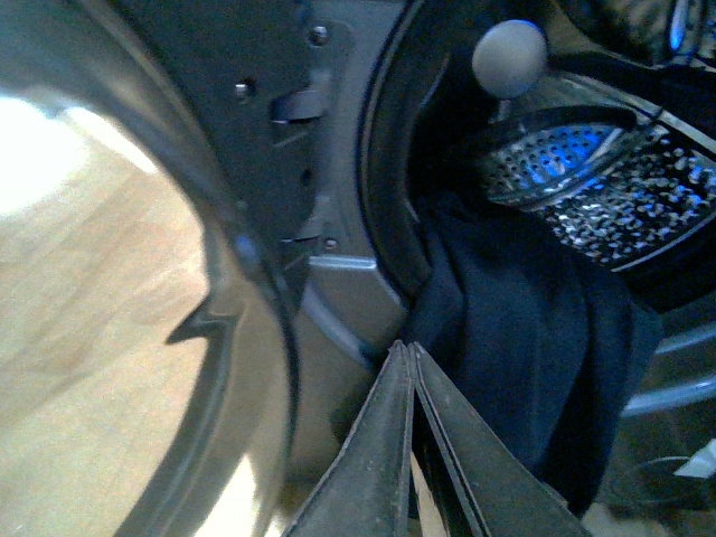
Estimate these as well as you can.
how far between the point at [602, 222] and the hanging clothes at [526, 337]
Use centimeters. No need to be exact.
Close to 45 cm.
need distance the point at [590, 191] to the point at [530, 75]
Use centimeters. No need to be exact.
About 24 cm, straight-line.
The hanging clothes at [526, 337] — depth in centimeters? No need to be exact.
Looks like 39 cm.
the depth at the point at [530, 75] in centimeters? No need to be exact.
Approximately 65 cm.
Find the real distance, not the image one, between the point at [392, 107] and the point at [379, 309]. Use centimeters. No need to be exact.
Around 17 cm, point to point.
